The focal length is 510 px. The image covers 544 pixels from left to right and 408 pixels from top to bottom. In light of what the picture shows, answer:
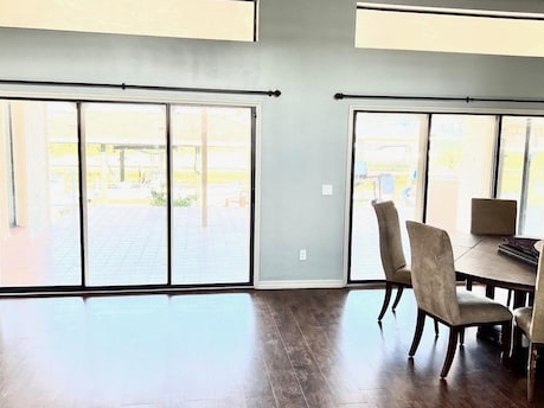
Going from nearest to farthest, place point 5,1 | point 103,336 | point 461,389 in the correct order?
point 461,389, point 103,336, point 5,1

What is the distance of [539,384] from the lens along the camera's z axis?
3.29 metres

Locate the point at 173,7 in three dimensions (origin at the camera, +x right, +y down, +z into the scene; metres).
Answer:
(-0.96, -1.93, 5.05)

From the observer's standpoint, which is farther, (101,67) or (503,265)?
(101,67)

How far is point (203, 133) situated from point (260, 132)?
1.89 ft

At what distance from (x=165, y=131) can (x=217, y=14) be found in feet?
4.20

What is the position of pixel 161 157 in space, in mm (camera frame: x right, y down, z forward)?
(-1103, -470, 5170)

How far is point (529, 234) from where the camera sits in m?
5.92

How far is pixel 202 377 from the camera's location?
3.40 m

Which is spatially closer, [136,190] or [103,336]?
[103,336]

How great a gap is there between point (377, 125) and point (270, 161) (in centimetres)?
122

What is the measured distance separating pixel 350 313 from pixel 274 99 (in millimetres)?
2251

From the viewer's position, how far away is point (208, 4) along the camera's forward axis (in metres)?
5.11

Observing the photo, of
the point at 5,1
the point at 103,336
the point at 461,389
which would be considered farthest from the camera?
the point at 5,1

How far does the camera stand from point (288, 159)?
17.3ft

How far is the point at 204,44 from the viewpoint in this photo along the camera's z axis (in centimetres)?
501

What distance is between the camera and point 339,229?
5.44 meters

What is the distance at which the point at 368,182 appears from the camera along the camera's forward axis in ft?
18.0

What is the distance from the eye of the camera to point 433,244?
331cm

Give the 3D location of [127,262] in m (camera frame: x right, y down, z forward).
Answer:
(-1.48, 0.60, 5.31)

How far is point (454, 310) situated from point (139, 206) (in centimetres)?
328

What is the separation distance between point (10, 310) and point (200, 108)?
2.56 meters
